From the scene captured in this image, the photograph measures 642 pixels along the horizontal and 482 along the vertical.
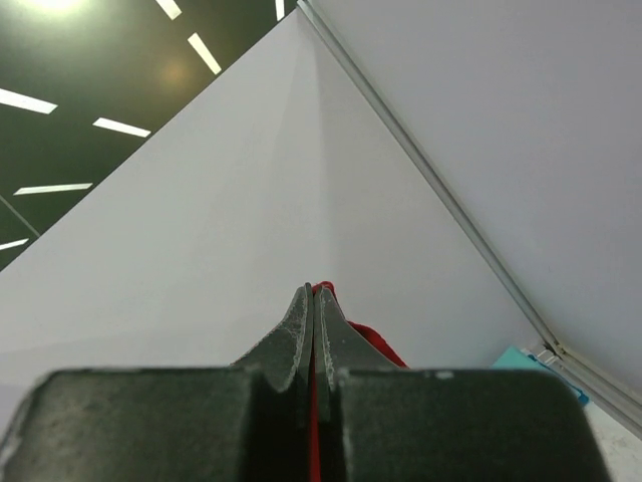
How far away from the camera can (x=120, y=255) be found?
0.87 meters

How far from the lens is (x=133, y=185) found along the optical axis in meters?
0.85

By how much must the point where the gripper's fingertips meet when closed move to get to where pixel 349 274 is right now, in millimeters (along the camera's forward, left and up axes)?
(750, -71, -54)

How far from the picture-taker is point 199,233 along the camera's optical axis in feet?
2.85

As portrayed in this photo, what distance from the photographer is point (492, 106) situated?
486 mm

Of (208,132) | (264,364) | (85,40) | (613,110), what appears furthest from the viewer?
(85,40)

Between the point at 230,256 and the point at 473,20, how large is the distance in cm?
65.4

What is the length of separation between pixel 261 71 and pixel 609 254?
691mm

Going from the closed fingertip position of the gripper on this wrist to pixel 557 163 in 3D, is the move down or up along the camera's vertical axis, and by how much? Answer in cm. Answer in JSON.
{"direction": "up", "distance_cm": 11.1}

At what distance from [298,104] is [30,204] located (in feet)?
3.27

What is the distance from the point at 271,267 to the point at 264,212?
0.13m

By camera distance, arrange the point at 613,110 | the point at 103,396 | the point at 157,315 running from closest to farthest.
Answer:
the point at 103,396 → the point at 613,110 → the point at 157,315

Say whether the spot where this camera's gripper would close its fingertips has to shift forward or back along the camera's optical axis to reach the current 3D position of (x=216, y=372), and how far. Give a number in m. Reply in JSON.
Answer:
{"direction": "back", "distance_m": 0.115}

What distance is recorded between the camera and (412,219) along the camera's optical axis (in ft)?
2.89

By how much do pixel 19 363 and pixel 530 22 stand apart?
1153 mm

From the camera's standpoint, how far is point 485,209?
75.0 centimetres

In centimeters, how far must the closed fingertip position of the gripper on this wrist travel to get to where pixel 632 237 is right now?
43.3

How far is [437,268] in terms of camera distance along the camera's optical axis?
90.4 centimetres

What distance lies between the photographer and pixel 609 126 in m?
0.34

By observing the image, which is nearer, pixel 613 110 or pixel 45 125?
pixel 613 110

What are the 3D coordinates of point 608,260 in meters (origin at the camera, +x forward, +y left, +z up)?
(0.490, -0.366, -0.024)

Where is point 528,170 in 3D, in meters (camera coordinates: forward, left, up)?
(0.514, -0.276, 0.095)

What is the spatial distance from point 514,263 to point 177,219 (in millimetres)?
729

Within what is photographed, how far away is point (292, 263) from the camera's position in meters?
0.89

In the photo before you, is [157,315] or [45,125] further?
[45,125]

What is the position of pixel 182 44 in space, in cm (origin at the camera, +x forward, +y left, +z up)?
(117.9, 41.6, 59.8)
